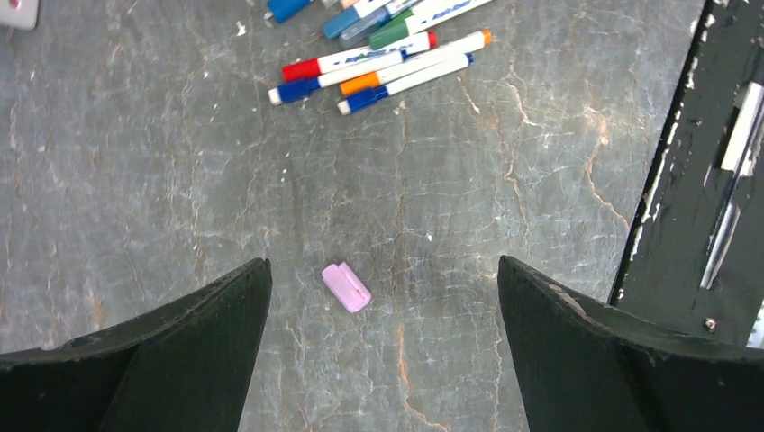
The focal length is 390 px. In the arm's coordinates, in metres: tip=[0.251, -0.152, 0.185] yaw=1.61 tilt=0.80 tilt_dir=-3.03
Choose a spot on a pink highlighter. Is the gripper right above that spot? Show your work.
Pink highlighter: pixel (343, 283)
Spot straight below the gripper: (400, 221)
Offset right in the image: about -0.045 m
Offset up in the image: about -0.048 m
Image right, in the arm's axes = (cos(yaw), sin(yaw)) = (cos(1.61), sin(1.61)) = (-0.039, 0.999)
Image up, in the arm's axes = (-sin(yaw), cos(yaw)) = (-0.999, -0.039)
Move = offset right * image right + offset up * image up = -0.045 * (-0.039, 0.999) + (-0.048) * (-0.999, -0.039) = (0.050, -0.043) m
Goal = tip + move = (0.251, -0.152) + (0.050, -0.043) = (0.301, -0.195) m
Length of the move = sqrt(0.050^2 + (-0.043)^2) = 0.066 m
Lined up (within 0.02 m)? 0.066 >= 0.02, so no
